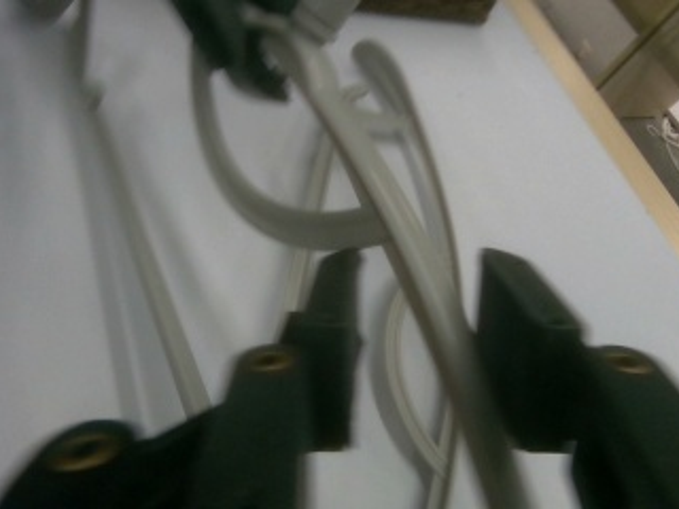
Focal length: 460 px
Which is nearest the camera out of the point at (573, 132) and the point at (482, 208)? The point at (482, 208).
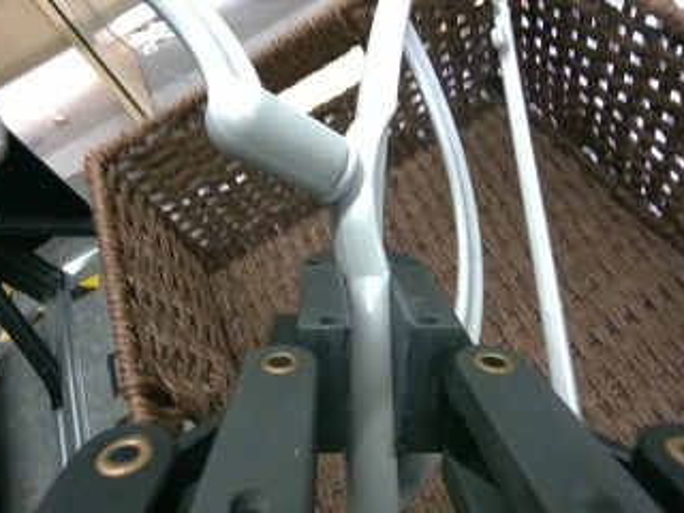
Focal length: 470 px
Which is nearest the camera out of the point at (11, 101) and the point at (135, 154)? The point at (135, 154).
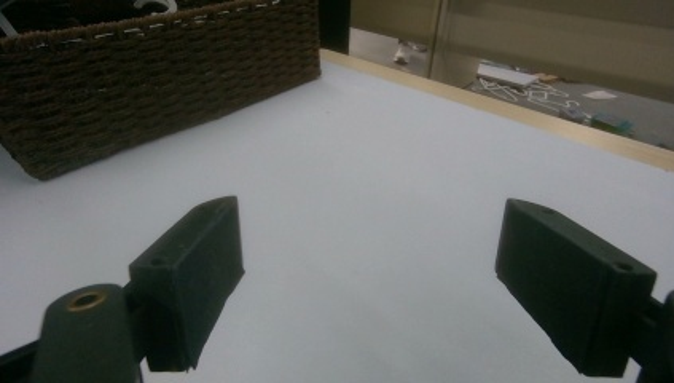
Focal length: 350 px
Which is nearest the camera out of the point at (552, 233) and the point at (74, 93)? The point at (552, 233).
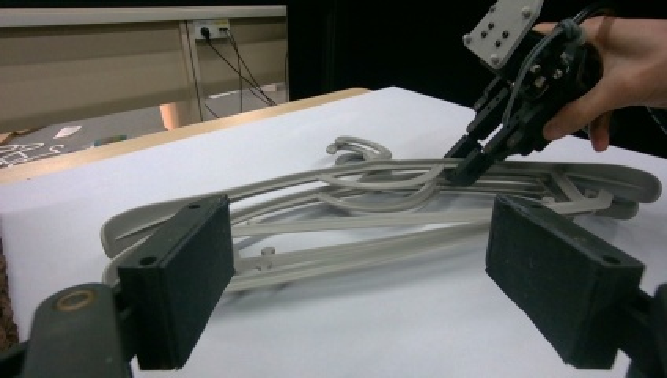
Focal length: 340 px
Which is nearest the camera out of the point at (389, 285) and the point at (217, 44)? The point at (389, 285).
